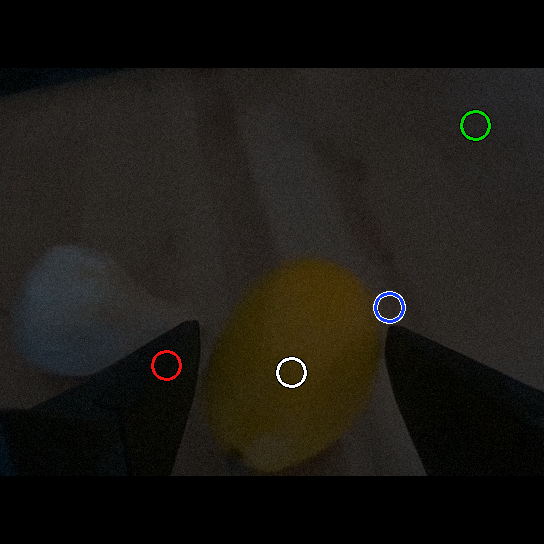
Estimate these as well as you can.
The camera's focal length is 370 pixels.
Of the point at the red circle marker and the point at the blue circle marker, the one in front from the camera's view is the point at the red circle marker.
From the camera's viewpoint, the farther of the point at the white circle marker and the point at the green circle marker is the point at the green circle marker.
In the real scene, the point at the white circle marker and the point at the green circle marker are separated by 0.191 metres, point to point.
